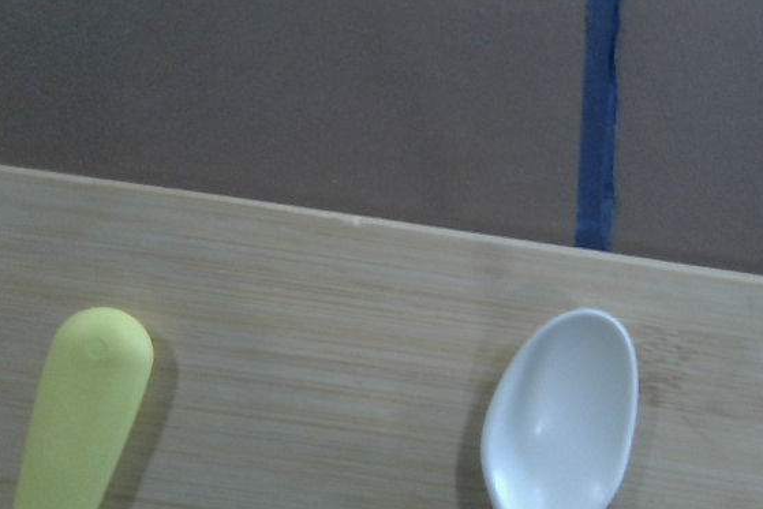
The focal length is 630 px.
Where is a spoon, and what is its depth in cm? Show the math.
Position in the image: (561, 412)
Opposite edges: (482, 465), (625, 465)
Size in the image = 625 - 482 = 143 px
Actual size: about 3.4 cm
Depth = focal length * actual size / size in the image = 630 * 3.4 / 143 = 15.0 cm
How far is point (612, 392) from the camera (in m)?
0.15
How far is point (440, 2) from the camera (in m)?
0.17
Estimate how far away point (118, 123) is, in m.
0.17
